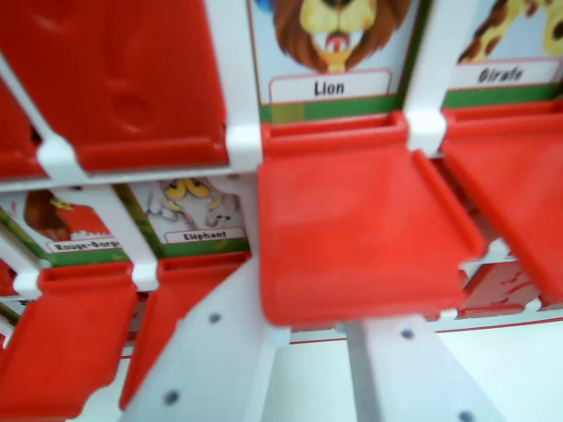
[INFO] distance camera to the point at (64, 94) (centimetres): 4.3
[INFO] the point at (154, 196) z-depth (centimetres): 7.0
[INFO] farther of the point at (527, 399) and the giraffe card seen at (514, 40): point at (527, 399)
[INFO] depth at the point at (476, 286) (centimetres): 9.6
[INFO] the point at (413, 52) depth (from camera) (centimetres): 5.0
